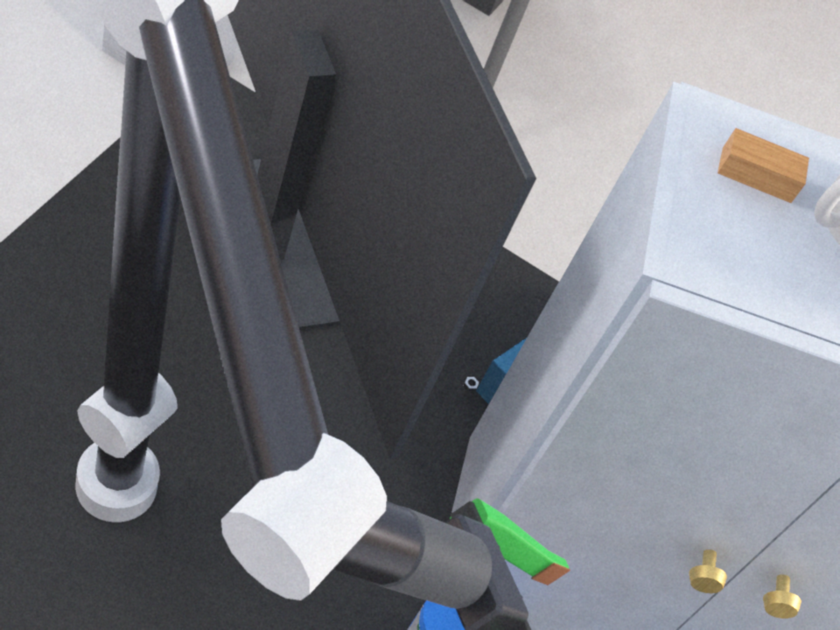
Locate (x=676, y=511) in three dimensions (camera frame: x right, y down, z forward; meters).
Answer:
(0.188, 0.144, 0.960)

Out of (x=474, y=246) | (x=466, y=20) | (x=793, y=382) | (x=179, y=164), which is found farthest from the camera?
(x=466, y=20)

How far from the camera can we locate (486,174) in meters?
0.908

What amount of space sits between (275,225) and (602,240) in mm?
437

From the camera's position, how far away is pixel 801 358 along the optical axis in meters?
0.799

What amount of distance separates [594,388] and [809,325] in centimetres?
14.5

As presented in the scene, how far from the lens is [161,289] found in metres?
0.917

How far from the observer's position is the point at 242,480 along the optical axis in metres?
1.210

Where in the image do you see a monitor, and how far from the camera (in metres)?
[381, 180], 1.085 metres

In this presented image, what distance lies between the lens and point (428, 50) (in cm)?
96.7

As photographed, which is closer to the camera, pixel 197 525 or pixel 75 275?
pixel 197 525

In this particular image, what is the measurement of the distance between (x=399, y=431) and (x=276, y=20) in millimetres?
431

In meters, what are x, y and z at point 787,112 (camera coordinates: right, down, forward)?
(0.764, -0.421, 2.724)

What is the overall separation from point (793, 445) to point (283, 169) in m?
0.572

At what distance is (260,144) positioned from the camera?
4.760ft

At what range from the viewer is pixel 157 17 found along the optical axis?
0.695 metres

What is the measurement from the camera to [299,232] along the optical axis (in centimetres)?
138.1

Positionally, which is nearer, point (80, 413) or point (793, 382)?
point (793, 382)
